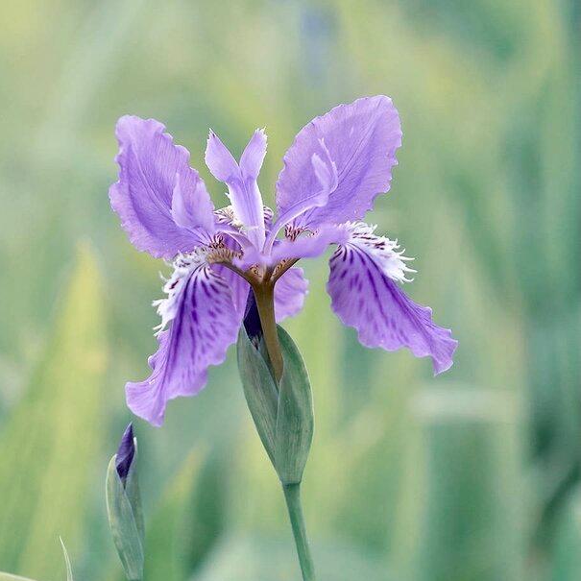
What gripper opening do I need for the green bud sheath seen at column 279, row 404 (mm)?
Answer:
19
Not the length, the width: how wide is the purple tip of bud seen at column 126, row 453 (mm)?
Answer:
6
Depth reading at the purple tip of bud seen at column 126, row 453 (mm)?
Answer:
473
